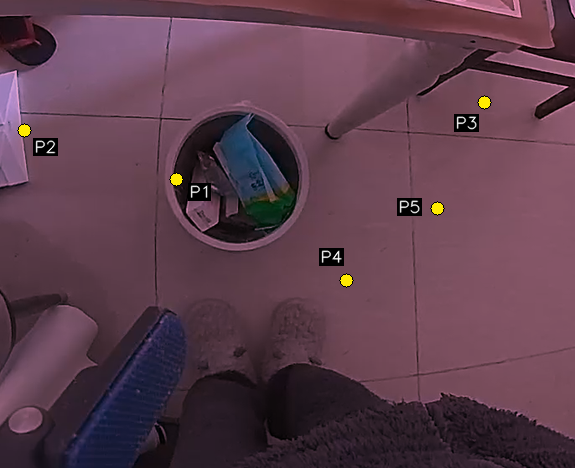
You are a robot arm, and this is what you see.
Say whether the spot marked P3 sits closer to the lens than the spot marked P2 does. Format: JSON {"estimate": false}
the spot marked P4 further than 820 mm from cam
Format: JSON {"estimate": true}
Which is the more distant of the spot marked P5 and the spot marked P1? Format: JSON {"estimate": "spot marked P5"}
